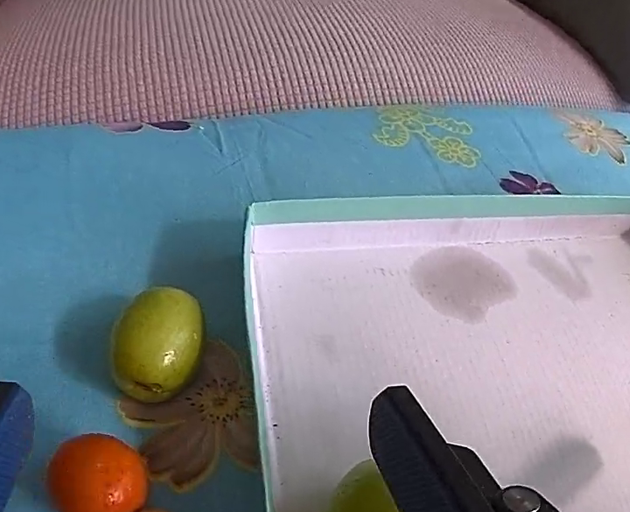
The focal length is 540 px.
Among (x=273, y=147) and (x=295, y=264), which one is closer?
(x=295, y=264)

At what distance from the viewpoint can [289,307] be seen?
0.249 m

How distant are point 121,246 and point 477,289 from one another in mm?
187

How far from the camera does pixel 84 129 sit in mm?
329

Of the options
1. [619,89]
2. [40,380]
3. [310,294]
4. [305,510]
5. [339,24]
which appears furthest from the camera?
[619,89]

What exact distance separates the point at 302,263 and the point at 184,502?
0.131 meters

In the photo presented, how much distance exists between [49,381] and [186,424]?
63 mm

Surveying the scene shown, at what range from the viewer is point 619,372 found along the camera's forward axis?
0.245 meters

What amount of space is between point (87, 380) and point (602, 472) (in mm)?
234

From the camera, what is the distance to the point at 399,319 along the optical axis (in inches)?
9.95

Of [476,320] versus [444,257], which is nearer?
[476,320]

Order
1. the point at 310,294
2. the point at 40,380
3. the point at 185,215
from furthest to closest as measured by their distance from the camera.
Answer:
the point at 185,215, the point at 310,294, the point at 40,380

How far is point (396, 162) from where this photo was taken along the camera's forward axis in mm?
343

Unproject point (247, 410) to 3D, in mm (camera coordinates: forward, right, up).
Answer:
(214, -26, -64)

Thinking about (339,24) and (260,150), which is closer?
(260,150)

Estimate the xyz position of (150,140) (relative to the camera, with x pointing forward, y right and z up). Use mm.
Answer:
(329, -104, 75)

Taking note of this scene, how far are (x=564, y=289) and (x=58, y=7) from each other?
535 millimetres

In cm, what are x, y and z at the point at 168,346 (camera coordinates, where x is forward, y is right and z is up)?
(19.9, -5.6, -3.5)

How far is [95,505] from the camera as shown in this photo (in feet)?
0.507

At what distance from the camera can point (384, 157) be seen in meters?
0.345

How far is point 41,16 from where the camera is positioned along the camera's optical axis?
18.38 inches

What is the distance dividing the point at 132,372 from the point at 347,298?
0.109m

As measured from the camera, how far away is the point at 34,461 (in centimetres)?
17.9
